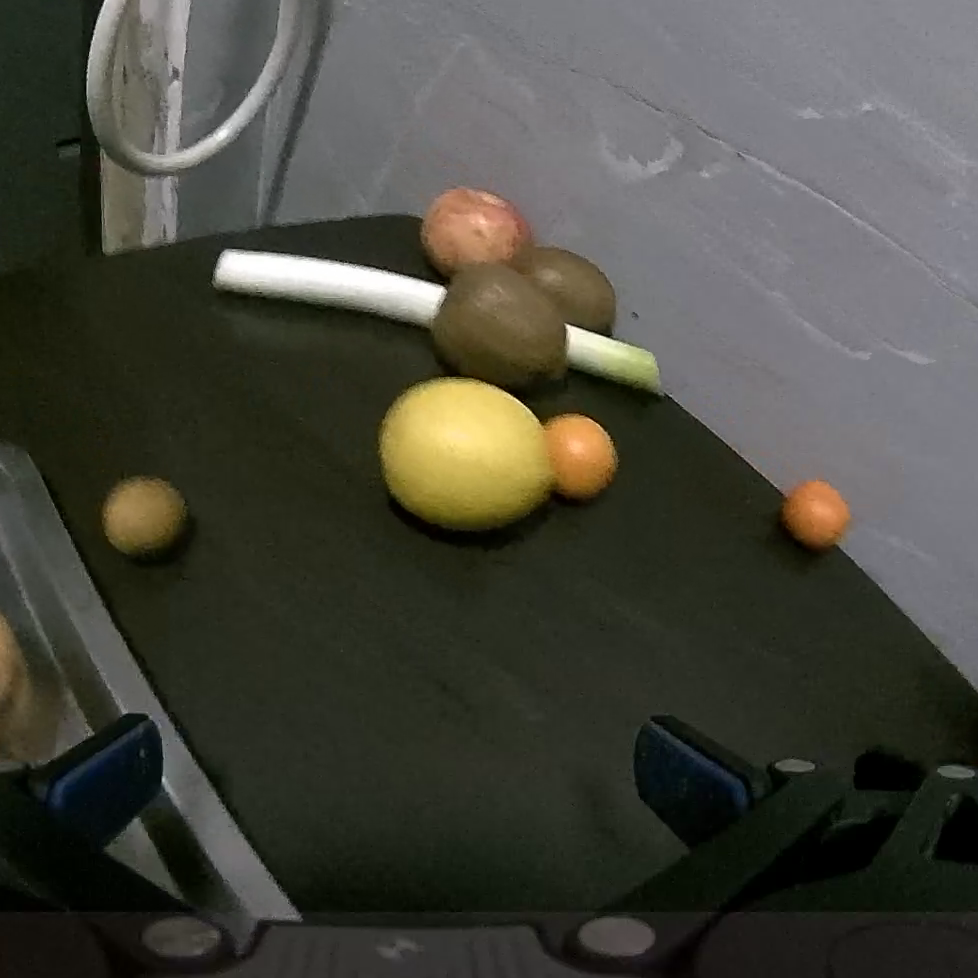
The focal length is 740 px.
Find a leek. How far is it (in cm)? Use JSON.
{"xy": [331, 288], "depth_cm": 36.8}
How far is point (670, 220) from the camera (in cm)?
35.3
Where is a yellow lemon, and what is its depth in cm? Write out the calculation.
Pixel: (461, 452)
Endpoints: (381, 469), (545, 439)
Apparent size = sqrt((545 - 381)^2 + (469 - 439)^2) = 167 px
Real size ≈ 5.9 cm
Distance from the camera = focal length * real size / apparent size = 740 * 5.9 / 167 = 26.1 cm
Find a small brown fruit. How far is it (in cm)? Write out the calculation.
Pixel: (144, 517)
Endpoints: (145, 476), (145, 559)
Apparent size = 559 - 476 = 83 px
Real size ≈ 2.8 cm
Distance from the camera = focal length * real size / apparent size = 740 * 2.8 / 83 = 25.0 cm
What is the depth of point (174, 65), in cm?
54.3
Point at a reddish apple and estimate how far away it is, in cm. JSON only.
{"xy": [474, 231], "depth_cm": 39.9}
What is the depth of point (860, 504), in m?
0.317
